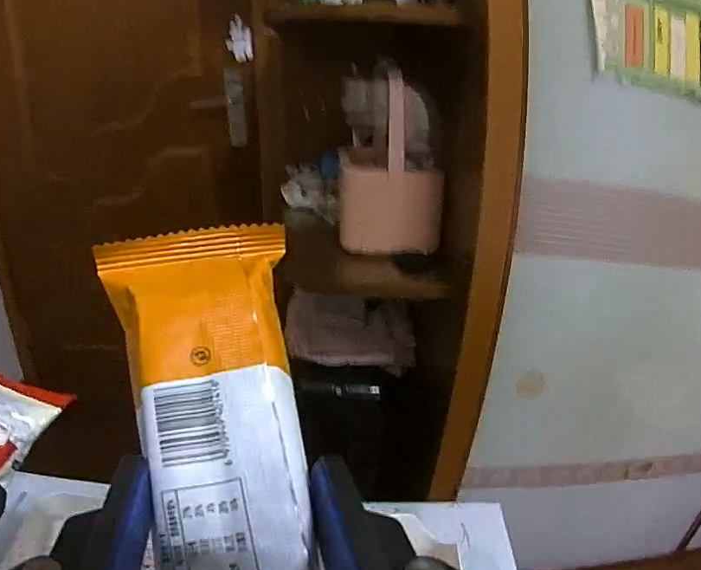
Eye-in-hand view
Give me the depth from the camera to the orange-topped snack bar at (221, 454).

0.4 ft.

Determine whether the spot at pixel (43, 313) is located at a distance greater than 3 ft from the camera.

Yes.

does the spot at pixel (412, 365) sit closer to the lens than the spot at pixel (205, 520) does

No.

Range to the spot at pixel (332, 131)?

4.2 ft.

